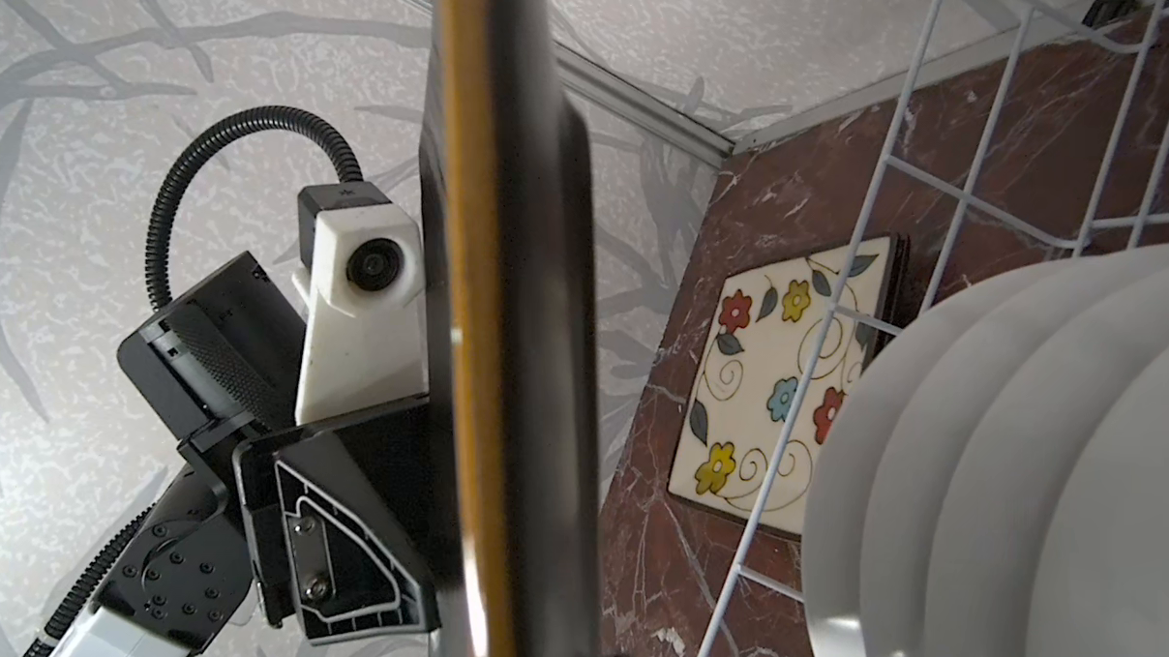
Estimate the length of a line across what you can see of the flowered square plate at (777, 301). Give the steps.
Physical size: about 21.1 cm
Edge pixels: (739, 518), (817, 252)
Apparent size = sqrt((817 - 739)^2 + (518 - 252)^2) = 277 px
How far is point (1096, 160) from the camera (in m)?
0.367
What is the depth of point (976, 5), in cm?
48.1
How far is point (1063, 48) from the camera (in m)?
0.415
